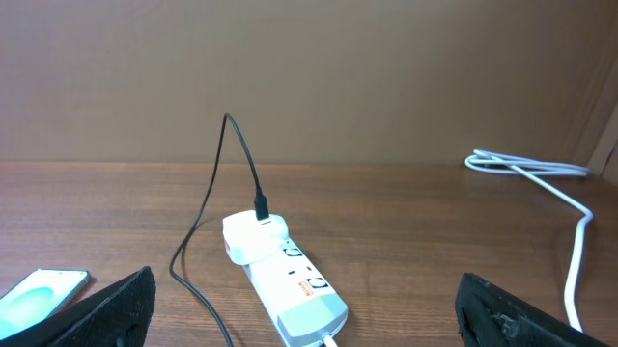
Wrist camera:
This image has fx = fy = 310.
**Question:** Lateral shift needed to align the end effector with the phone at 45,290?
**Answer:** Estimate: 27.4 centimetres to the left.

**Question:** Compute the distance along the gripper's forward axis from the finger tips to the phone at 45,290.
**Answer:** Around 17.1 centimetres forward.

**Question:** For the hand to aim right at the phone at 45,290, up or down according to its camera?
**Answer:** Camera frame says down.

